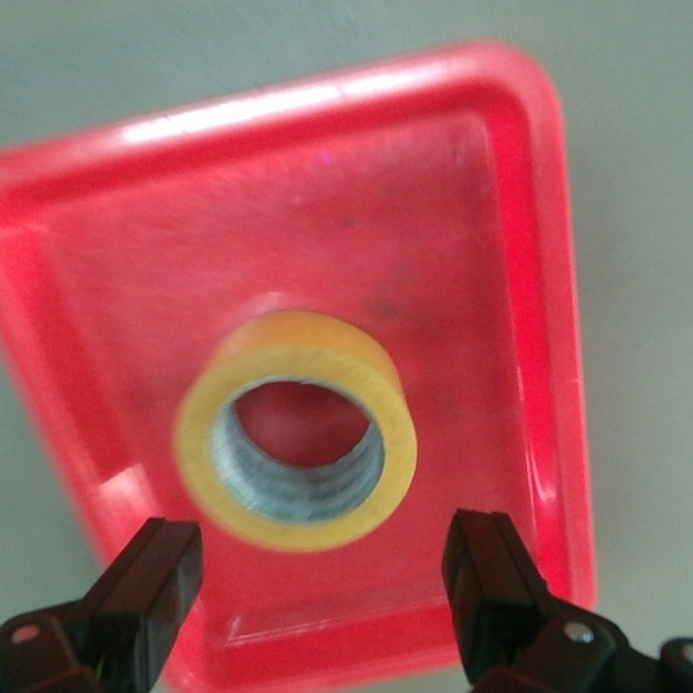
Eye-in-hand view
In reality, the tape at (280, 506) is 11 centimetres wide.
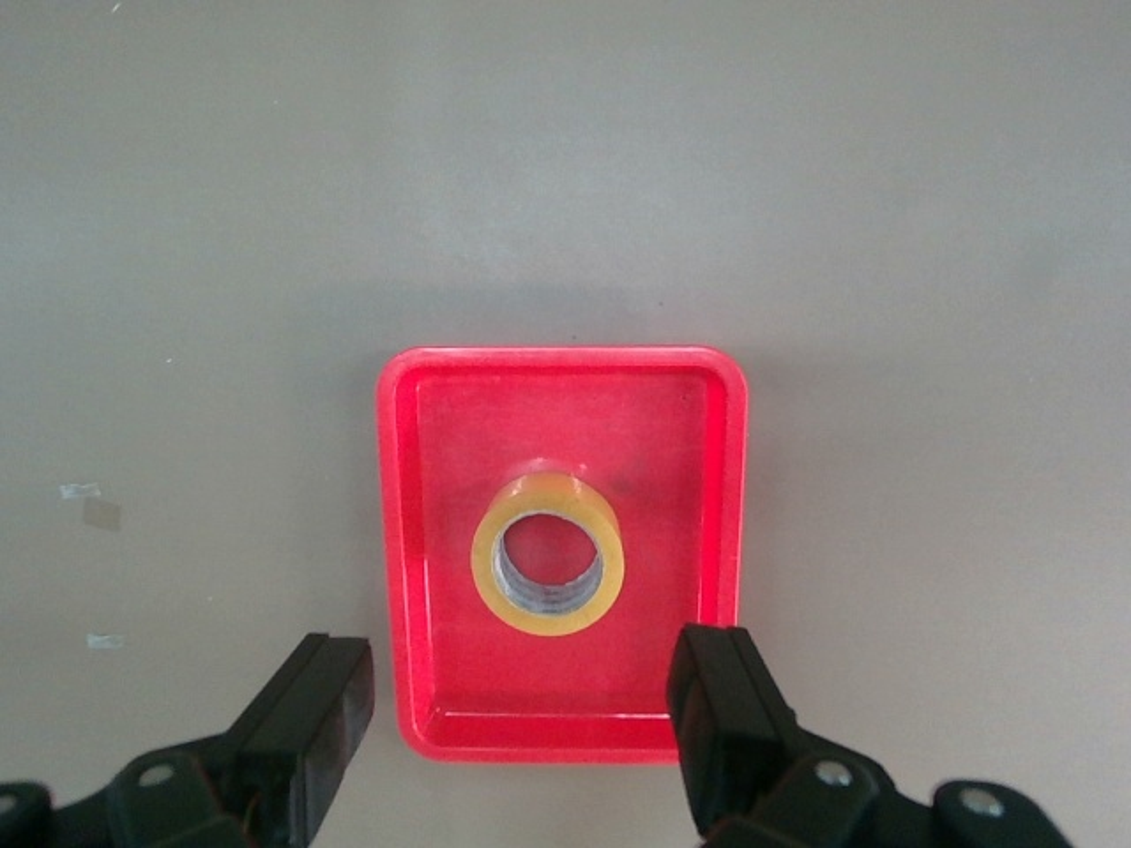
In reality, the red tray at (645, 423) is 26 centimetres wide.
